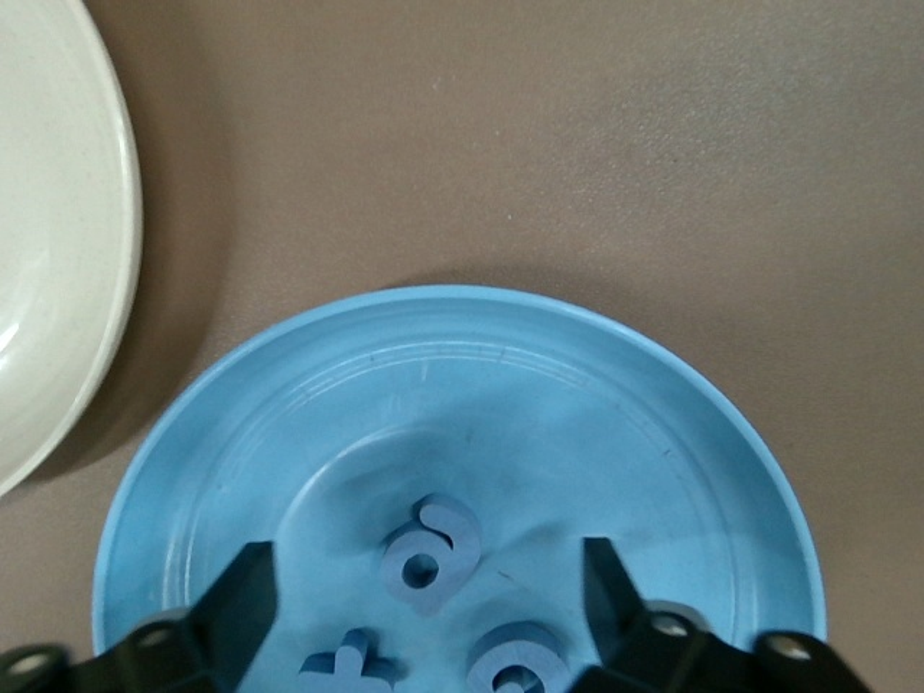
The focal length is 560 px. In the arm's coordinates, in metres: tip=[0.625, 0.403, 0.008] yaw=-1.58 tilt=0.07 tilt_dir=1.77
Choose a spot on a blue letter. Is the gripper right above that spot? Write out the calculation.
Blue letter: pixel (429, 552)
Spot straight below the gripper: (428, 552)
Gap right in the image ≈ 0.000 m
Gap up in the image ≈ 0.000 m
Image right, in the arm's axes = (cos(yaw), sin(yaw)) = (cos(-1.58), sin(-1.58)) = (-0.009, -1.000)
Image up, in the arm's axes = (-sin(yaw), cos(yaw)) = (1.000, -0.009)
Move = gap right · image right + gap up · image up = 0.000 · (-0.009, -1.000) + 0.000 · (1.000, -0.009) = (0.000, 0.000) m
Goal = tip + move = (0.625, 0.403) + (0.000, 0.000) = (0.625, 0.403) m
Length of the move = √(0.000² + 0.000²) = 0.000 m
Lined up (within 0.02 m)? 0.000 < 0.02, so yes
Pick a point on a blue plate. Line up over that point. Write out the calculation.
Blue plate: pixel (693, 435)
Spot straight below the gripper: (428, 552)
Gap right in the image ≈ 0.073 m
Gap up in the image ≈ 0.037 m
Image right, in the arm's axes = (cos(yaw), sin(yaw)) = (cos(-1.58), sin(-1.58)) = (-0.009, -1.000)
Image up, in the arm's axes = (-sin(yaw), cos(yaw)) = (1.000, -0.009)
Move = gap right · image right + gap up · image up = 0.073 · (-0.009, -1.000) + 0.037 · (1.000, -0.009) = (0.036, -0.073) m
Goal = tip + move = (0.625, 0.403) + (0.036, -0.073) = (0.661, 0.330) m
Length of the move = √(0.036² + (-0.073)²) = 0.081 m
Lined up to begin with (within 0.02 m)? 0.081 ≥ 0.02, so no
